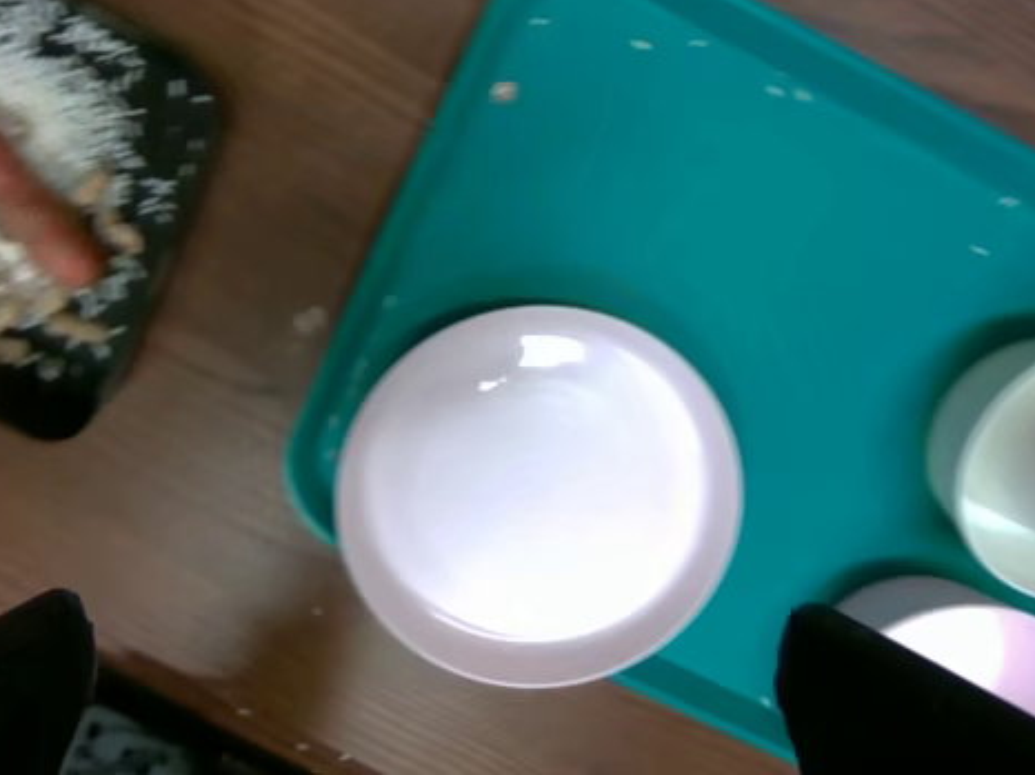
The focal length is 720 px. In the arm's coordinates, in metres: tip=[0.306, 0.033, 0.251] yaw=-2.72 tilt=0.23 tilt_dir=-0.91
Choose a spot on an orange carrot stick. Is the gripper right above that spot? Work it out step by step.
Orange carrot stick: at (38, 220)
Where the gripper would land: (465, 329)
Error right in the picture ≈ -0.190 m
Error up in the picture ≈ 0.048 m
Picture right, in the arm's axes = (cos(yaw), sin(yaw)) = (cos(-2.72), sin(-2.72)) = (-0.912, -0.409)
Picture up, in the arm's axes = (-sin(yaw), cos(yaw)) = (0.409, -0.912)
Move = error right × picture right + error up × picture up = -0.190 × (-0.912, -0.409) + 0.048 × (0.409, -0.912) = (0.193, 0.034) m
Target = tip + move = (0.306, 0.033) + (0.193, 0.034) = (0.499, 0.067) m
Length of the move = √(0.193² + 0.034²) = 0.196 m
Lined up (within 0.02 m)? 0.196 ≥ 0.02, so no
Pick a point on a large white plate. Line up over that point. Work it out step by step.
Large white plate: at (540, 465)
Where the gripper would land: (465, 329)
Error right in the picture ≈ 0.037 m
Error up in the picture ≈ -0.067 m
Picture right, in the arm's axes = (cos(yaw), sin(yaw)) = (cos(-2.72), sin(-2.72)) = (-0.912, -0.409)
Picture up, in the arm's axes = (-sin(yaw), cos(yaw)) = (0.409, -0.912)
Move = error right × picture right + error up × picture up = 0.037 × (-0.912, -0.409) + (-0.067) × (0.409, -0.912) = (-0.061, 0.046) m
Target = tip + move = (0.306, 0.033) + (-0.061, 0.046) = (0.245, 0.079) m
Length of the move = √((-0.061)² + 0.046²) = 0.076 m
Lined up before moving (within 0.02 m)? 0.076 ≥ 0.02, so no
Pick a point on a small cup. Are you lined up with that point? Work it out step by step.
Small cup: at (985, 640)
Where the gripper would land: (465, 329)
Error right in the picture ≈ 0.232 m
Error up in the picture ≈ -0.129 m
Picture right, in the arm's axes = (cos(yaw), sin(yaw)) = (cos(-2.72), sin(-2.72)) = (-0.912, -0.409)
Picture up, in the arm's axes = (-sin(yaw), cos(yaw)) = (0.409, -0.912)
Move = error right × picture right + error up × picture up = 0.232 × (-0.912, -0.409) + (-0.129) × (0.409, -0.912) = (-0.264, 0.023) m
Target = tip + move = (0.306, 0.033) + (-0.264, 0.023) = (0.042, 0.056) m
Length of the move = √((-0.264)² + 0.023²) = 0.265 m
Lined up (within 0.02 m)? 0.265 ≥ 0.02, so no
